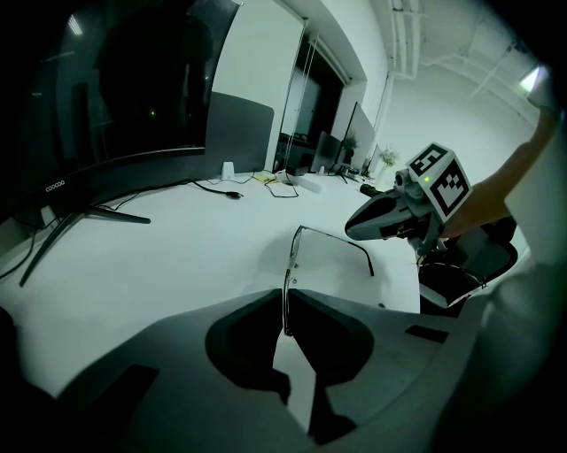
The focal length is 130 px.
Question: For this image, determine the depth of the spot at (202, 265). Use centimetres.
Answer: 16.3 cm

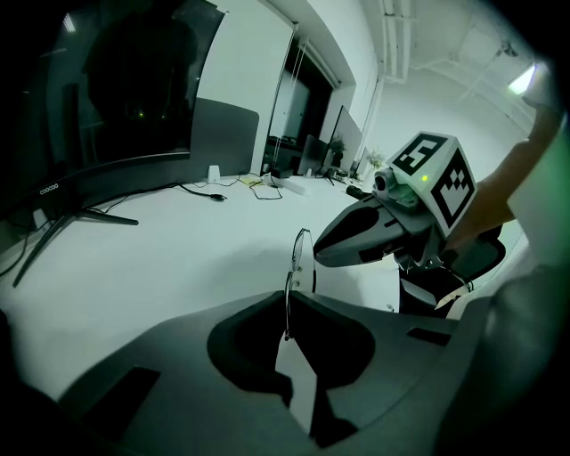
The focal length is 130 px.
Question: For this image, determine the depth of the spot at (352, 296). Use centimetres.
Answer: 18.9 cm

